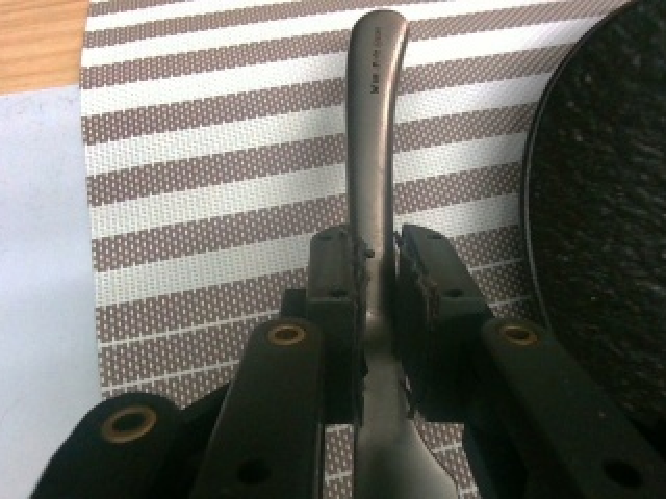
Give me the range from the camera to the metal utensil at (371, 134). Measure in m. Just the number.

0.109

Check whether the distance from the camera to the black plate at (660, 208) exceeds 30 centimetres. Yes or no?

No

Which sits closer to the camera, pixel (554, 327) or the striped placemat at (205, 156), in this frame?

pixel (554, 327)

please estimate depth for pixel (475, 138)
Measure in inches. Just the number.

6.4

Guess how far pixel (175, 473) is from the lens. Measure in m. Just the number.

0.055

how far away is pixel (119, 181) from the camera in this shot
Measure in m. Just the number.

0.151

